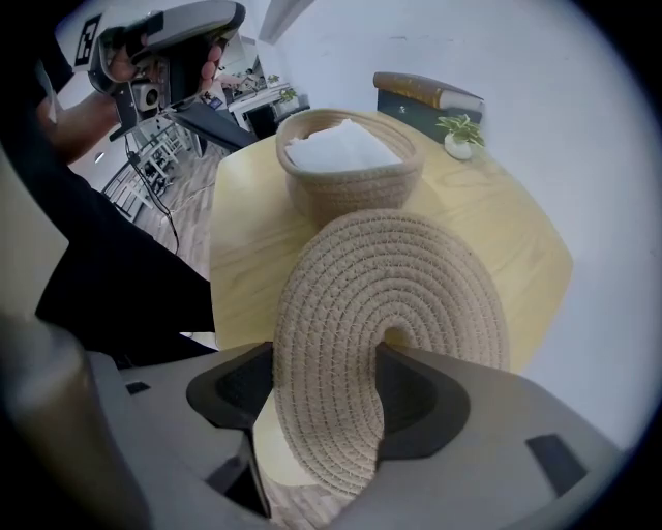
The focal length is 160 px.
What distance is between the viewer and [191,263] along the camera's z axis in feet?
3.67

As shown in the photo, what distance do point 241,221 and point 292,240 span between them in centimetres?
9.6

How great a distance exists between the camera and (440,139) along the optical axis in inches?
9.10

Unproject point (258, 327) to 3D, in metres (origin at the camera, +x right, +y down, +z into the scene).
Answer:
(-0.072, 0.059, 0.145)

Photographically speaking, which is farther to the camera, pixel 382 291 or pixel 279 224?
pixel 279 224

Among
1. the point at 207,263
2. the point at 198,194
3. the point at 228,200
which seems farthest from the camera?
the point at 198,194

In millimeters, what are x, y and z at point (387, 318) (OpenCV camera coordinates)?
(34, 30, 89)

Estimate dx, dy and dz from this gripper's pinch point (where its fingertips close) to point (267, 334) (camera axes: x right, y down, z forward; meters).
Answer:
(-0.054, 0.012, 0.035)

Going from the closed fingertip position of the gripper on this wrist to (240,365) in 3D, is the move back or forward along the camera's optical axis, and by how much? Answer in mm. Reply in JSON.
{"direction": "back", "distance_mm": 50}

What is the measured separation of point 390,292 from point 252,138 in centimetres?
100.2

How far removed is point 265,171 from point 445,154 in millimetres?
342

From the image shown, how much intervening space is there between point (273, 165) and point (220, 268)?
213 mm

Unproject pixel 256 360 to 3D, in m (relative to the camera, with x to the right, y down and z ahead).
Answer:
(-0.037, 0.046, 0.068)

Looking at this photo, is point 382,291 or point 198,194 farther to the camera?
point 198,194

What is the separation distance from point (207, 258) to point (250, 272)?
4.330 ft

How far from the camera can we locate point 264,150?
0.960 feet

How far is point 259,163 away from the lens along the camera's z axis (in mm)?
270

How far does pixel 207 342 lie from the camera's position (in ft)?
2.80

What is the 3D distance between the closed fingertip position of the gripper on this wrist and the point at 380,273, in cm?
6.4

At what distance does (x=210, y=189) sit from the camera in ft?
4.97

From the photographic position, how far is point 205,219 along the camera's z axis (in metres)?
1.31

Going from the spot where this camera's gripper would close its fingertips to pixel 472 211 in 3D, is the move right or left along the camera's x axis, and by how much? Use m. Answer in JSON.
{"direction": "right", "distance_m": 0.203}

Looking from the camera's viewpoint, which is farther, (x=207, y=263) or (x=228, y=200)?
(x=207, y=263)

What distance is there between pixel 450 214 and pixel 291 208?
0.692ft

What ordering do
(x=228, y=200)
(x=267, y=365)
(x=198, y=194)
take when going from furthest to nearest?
(x=198, y=194) > (x=228, y=200) > (x=267, y=365)

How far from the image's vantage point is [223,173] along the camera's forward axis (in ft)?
0.92

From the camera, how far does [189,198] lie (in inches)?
60.69
